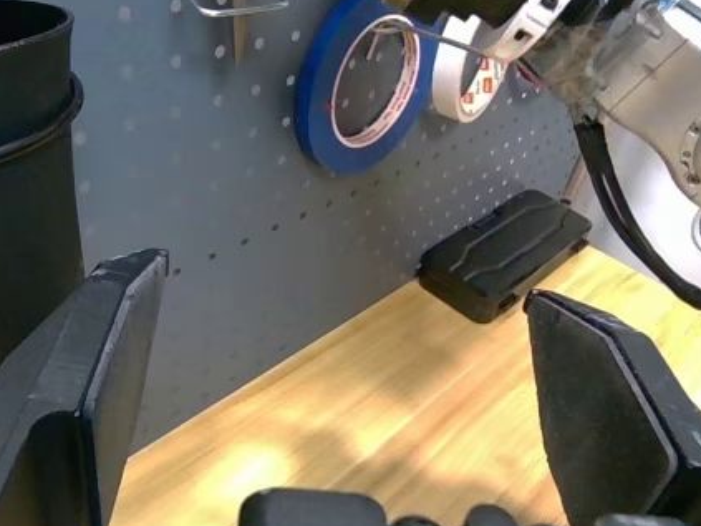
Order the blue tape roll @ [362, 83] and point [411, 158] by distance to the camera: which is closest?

the blue tape roll @ [362, 83]

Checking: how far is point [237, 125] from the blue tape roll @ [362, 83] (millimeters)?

about 92 mm

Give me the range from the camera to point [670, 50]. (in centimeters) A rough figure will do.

about 26 cm

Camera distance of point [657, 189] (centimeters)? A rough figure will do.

about 107 cm

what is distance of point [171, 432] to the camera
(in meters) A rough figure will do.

about 0.45 m

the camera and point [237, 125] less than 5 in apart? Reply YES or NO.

NO

